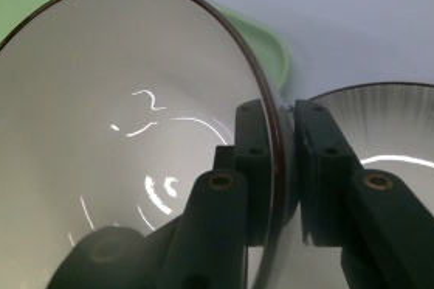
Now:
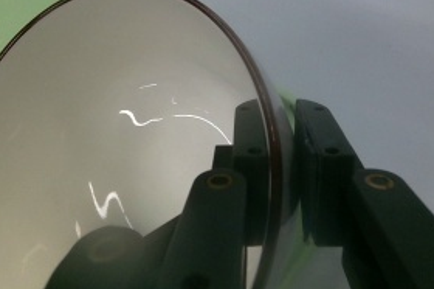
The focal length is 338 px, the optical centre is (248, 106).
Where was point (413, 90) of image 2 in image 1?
[332, 25]
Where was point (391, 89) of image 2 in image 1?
[320, 25]
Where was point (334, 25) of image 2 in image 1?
out of view
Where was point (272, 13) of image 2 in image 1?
out of view
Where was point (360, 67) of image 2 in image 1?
[301, 15]
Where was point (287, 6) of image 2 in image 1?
out of view
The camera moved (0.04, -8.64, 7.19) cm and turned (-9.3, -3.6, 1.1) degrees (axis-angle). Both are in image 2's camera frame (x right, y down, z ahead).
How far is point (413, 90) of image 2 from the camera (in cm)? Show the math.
Match in image 1: (332, 25)
Lens distortion: small
Corrected for the turn = (332, 25) rotated by (9.3, 3.6, -1.1) degrees = (358, -40)
Shift in y = -40 - 90 = -130 px
Pixels from centre = -40 - 106 = -146 px
Depth = (focal length · move down - pixels from centre · move ahead) / shift = (338 · (-8.64) - (-146) · 7.19) / (-130) = (-2920.32 - (-1049.74)) / (-130) = -1870.58 / (-130) = 14.4 cm
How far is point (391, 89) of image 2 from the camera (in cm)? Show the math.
Match in image 1: (320, 25)
Lens distortion: small
Corrected for the turn = (320, 25) rotated by (9.3, 3.6, -1.1) degrees = (345, -40)
Shift in y = -40 - 89 = -129 px
Pixels from centre = -40 - 106 = -146 px
Depth = (focal length · move down - pixels from centre · move ahead) / shift = (338 · (-8.64) - (-146) · 7.19) / (-129) = (-2920.32 - (-1049.74)) / (-129) = -1870.58 / (-129) = 14.5 cm
